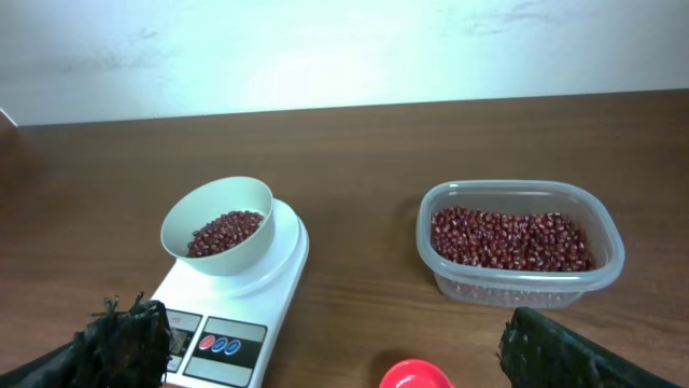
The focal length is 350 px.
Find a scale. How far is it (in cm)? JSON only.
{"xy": [226, 308], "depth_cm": 35.4}
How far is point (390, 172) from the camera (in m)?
0.510
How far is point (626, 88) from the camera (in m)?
0.561
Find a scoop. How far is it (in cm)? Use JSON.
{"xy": [415, 373], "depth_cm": 27.4}
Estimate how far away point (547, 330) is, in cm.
7.7
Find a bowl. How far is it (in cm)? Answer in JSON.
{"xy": [238, 193], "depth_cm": 41.8}
